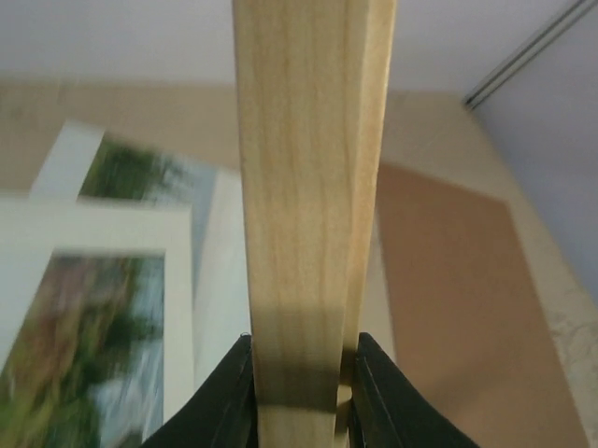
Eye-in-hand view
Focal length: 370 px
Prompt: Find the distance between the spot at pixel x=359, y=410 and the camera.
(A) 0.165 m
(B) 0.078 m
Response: B

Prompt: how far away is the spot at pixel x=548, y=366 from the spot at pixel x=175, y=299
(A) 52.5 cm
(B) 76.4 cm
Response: A

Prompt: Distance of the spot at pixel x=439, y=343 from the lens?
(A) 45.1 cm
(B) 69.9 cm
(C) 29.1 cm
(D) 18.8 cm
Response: A

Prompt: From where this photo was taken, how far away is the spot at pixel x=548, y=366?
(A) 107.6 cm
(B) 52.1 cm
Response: B

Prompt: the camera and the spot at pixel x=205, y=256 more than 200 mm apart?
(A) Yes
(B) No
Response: A

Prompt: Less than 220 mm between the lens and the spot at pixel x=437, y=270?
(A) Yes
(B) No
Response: B

